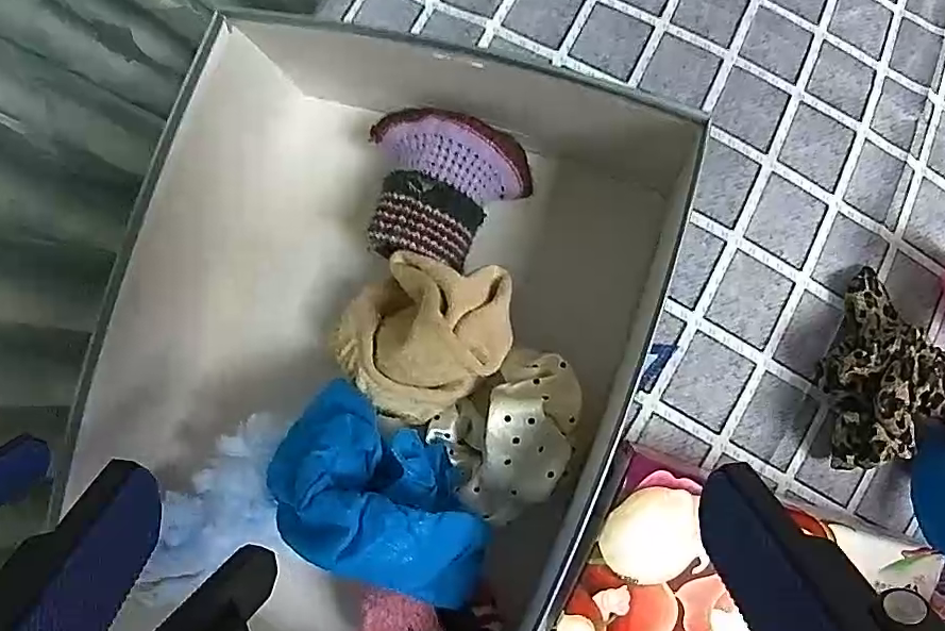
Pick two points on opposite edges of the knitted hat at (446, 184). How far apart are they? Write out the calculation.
True size ≈ 6.2 cm
Edge pixels: (433, 256), (459, 114)
Size in the image = √((459 − 433)² + (256 − 114)²) = 144 px
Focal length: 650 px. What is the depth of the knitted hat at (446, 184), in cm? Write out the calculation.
Depth = focal length × true size ÷ size in the image = 650 × 6.2 ÷ 144 = 28.0 cm
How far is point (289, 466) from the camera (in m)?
0.239
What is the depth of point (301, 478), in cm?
22.5
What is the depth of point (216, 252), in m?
0.314
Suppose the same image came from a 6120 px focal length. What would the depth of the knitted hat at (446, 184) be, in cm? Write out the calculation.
Depth = focal length × true size ÷ size in the image = 6120 × 6.2 ÷ 144 = 263.5 cm
